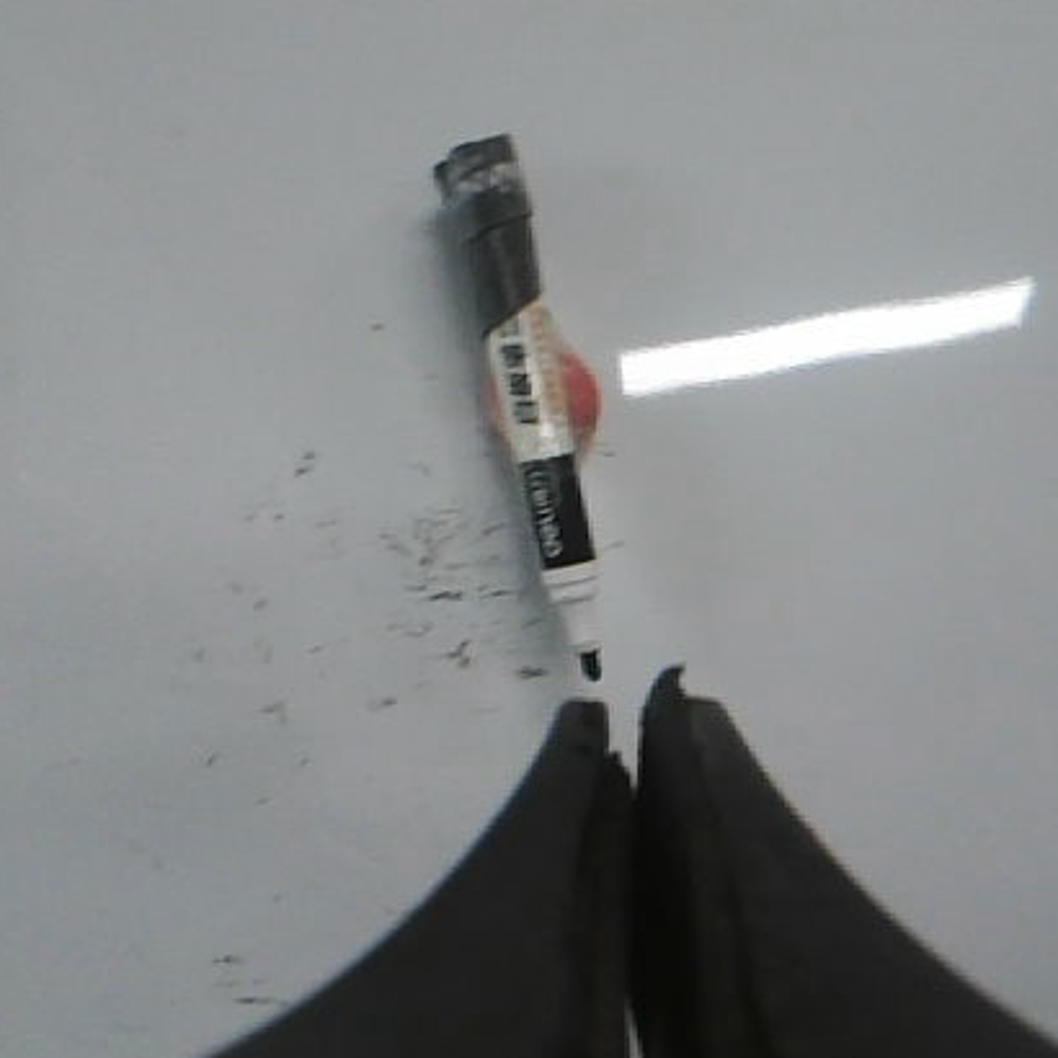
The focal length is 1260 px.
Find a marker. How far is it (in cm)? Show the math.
Pixel: (481, 184)
Edges: (470, 142), (595, 619)
Size in the image = sqrt((595 - 470)**2 + (619 - 142)**2) = 493 px
Actual size ~ 12.2 cm
Distance = focal length * actual size / size in the image = 1260 * 12.2 / 493 = 31.2 cm
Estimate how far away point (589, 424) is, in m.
0.33
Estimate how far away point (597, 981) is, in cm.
7.6
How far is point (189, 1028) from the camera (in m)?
0.34
